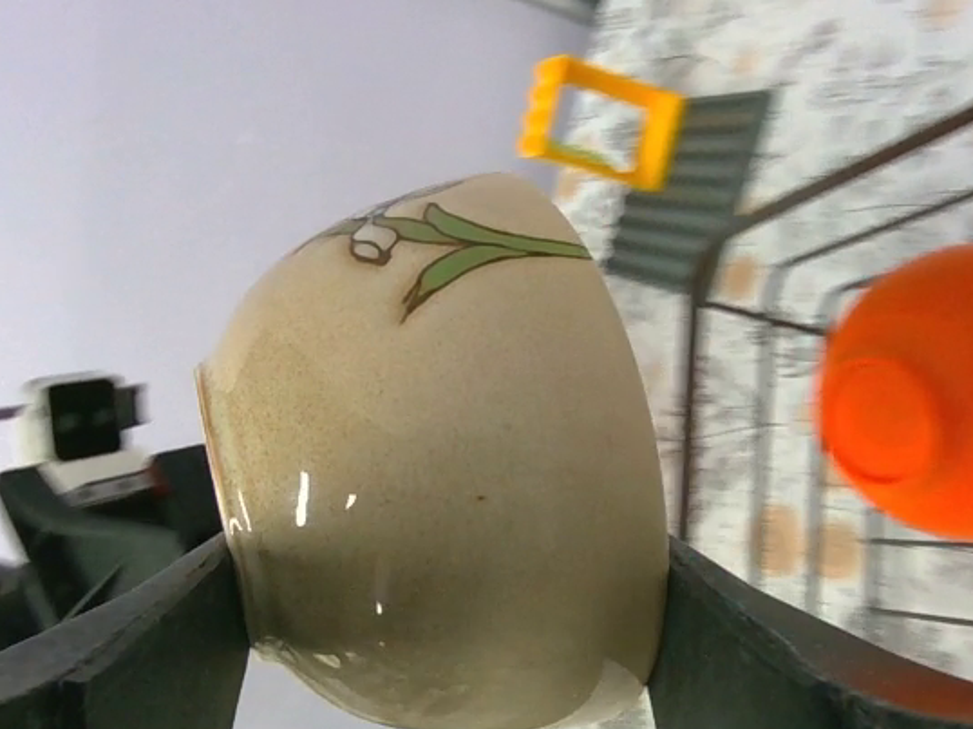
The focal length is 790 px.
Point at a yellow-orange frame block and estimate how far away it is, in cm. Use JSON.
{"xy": [563, 71], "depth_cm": 50.4}
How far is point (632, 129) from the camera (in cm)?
60.7
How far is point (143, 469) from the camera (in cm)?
40.3
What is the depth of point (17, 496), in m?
0.334
